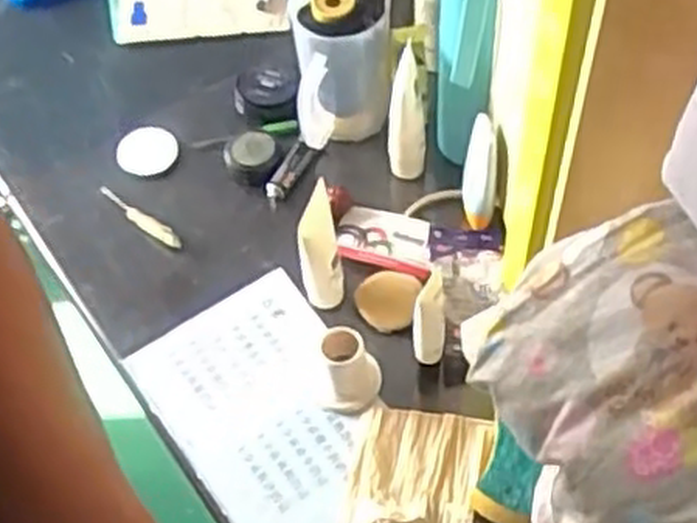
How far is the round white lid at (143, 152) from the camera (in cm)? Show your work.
Opposite edges: (115, 152), (180, 152)
Actual size ~ 5.4 cm
Size in the image = 180 - 115 = 65 px
Focal length ~ 940 px
Depth = focal length * actual size / size in the image = 940 * 5.4 / 65 = 78.1 cm
